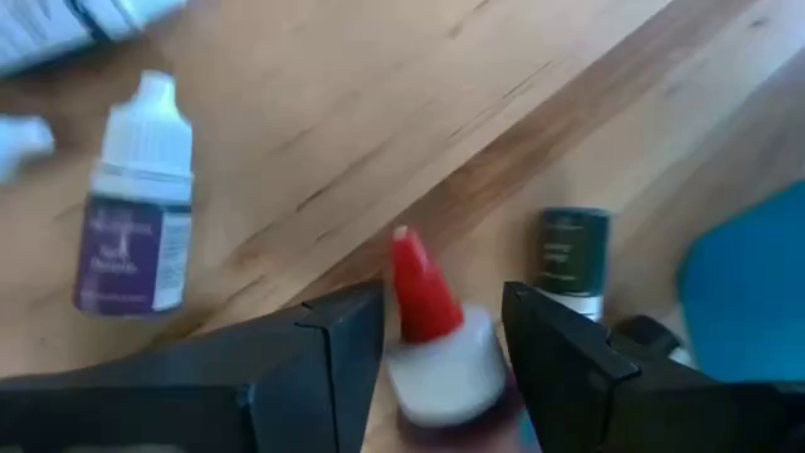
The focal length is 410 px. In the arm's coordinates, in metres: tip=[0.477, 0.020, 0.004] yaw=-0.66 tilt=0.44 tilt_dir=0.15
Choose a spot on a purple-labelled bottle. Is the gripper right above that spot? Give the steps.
Purple-labelled bottle: pixel (136, 200)
Going straight down, the gripper lands at: (435, 290)
Offset right in the picture ≈ -0.070 m
Offset up in the picture ≈ 0.025 m
Picture right, in the arm's axes = (cos(yaw), sin(yaw)) = (cos(-0.66), sin(-0.66)) = (0.790, -0.613)
Picture up, in the arm's axes = (-sin(yaw), cos(yaw)) = (0.613, 0.790)
Move = offset right × picture right + offset up × picture up = -0.070 × (0.790, -0.613) + 0.025 × (0.613, 0.790) = (-0.040, 0.063) m
Target = tip + move = (0.477, 0.020) + (-0.040, 0.063) = (0.437, 0.083) m
Length of the move = √((-0.040)² + 0.063²) = 0.075 m
Lined up (within 0.02 m)? 0.075 ≥ 0.02, so no
